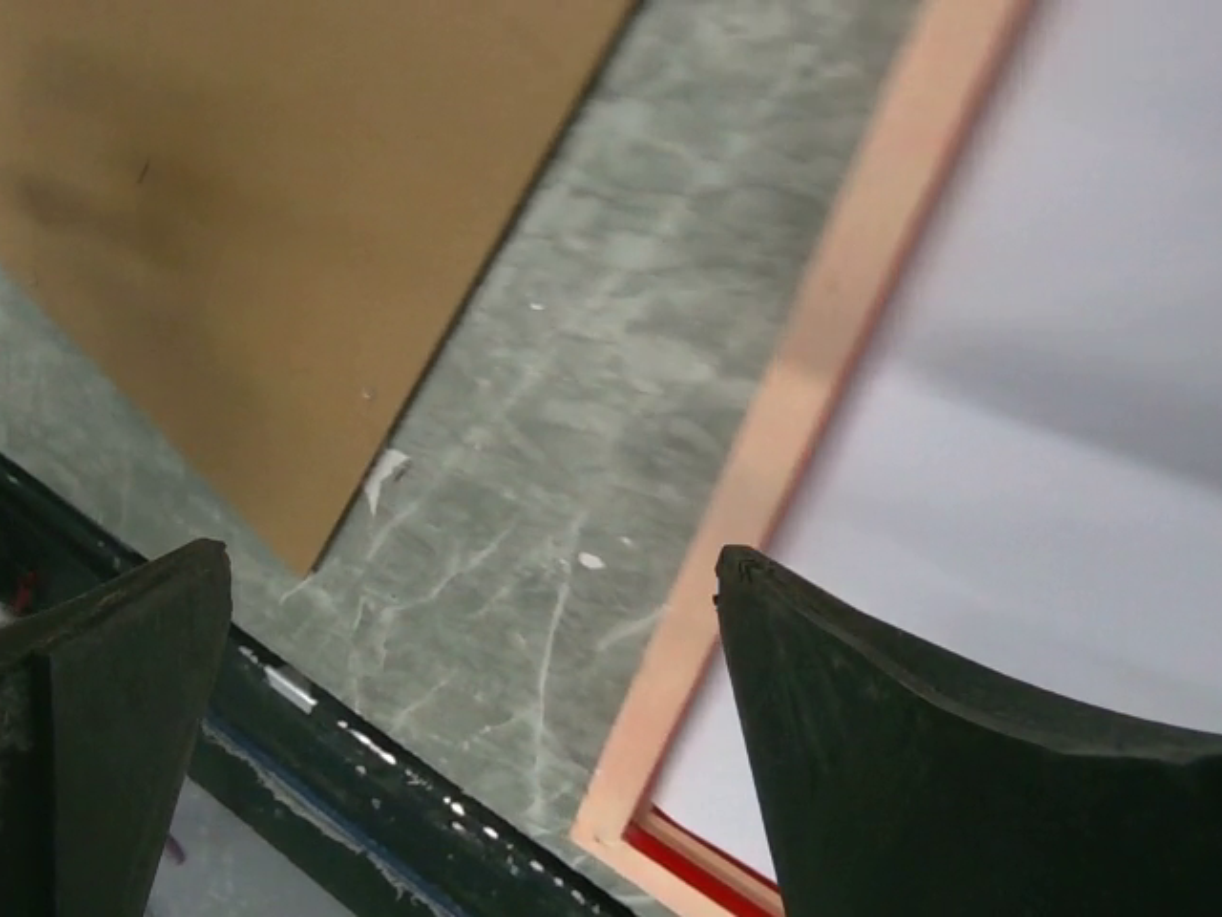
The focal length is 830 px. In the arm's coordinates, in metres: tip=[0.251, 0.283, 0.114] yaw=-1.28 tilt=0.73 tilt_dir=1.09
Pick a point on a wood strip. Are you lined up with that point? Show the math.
Wood strip: pixel (905, 125)
Going straight down, the gripper lands at: (685, 404)
Gap right in the image ≈ 0.048 m
Gap up in the image ≈ 0.073 m
Image right, in the arm's axes = (cos(yaw), sin(yaw)) = (cos(-1.28), sin(-1.28)) = (0.287, -0.958)
Image up, in the arm's axes = (-sin(yaw), cos(yaw)) = (0.958, 0.287)
Move = gap right * image right + gap up * image up = 0.048 * (0.287, -0.958) + 0.073 * (0.958, 0.287) = (0.084, -0.025) m
New position = tip + move = (0.251, 0.283) + (0.084, -0.025) = (0.335, 0.258) m
Distance to move = sqrt(0.084^2 + (-0.025)^2) = 0.088 m
Lined up (within 0.02 m)? 0.088 >= 0.02, so no
